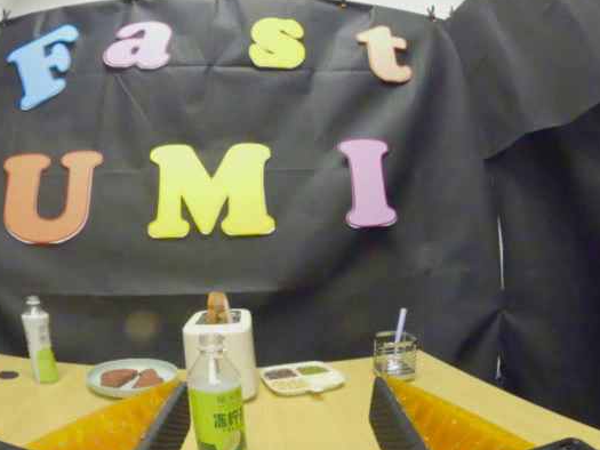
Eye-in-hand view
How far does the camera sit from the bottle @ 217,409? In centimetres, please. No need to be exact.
Looks like 34 centimetres.

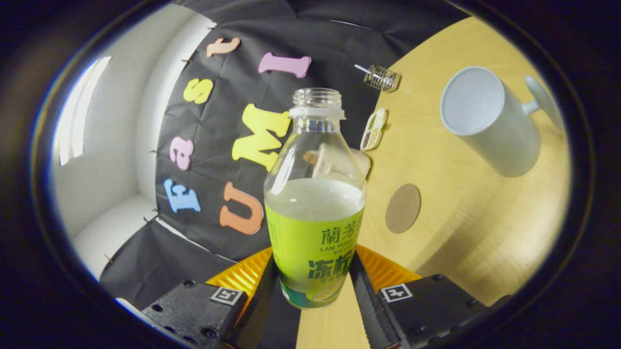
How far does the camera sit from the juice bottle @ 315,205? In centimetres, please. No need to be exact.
Looks like 8 centimetres.

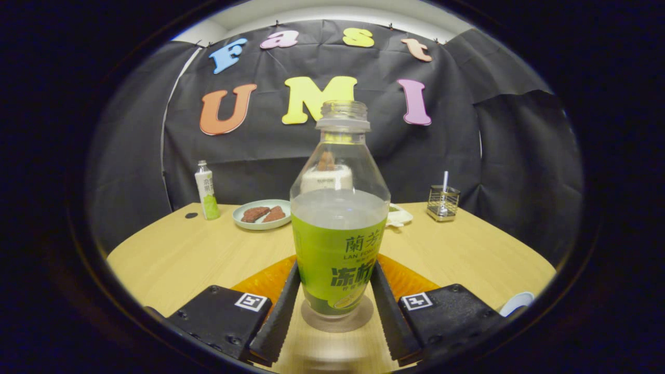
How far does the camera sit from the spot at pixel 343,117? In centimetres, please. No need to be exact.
Looks like 8 centimetres.

